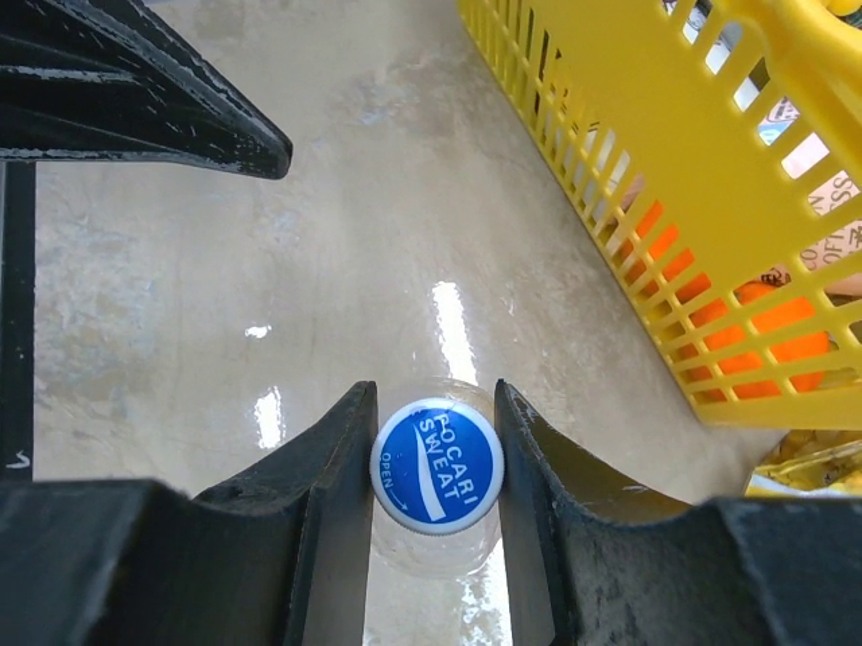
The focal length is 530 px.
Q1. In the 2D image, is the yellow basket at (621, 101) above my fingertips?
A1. yes

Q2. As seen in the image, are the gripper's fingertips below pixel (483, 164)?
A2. yes

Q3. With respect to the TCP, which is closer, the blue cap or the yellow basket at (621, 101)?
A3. blue cap

